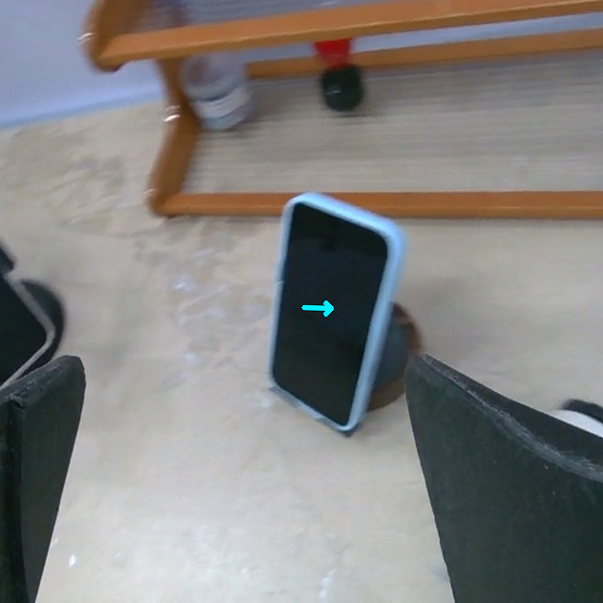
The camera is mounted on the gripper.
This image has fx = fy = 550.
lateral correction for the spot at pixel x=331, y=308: 50 mm right
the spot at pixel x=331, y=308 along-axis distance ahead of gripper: 125 mm
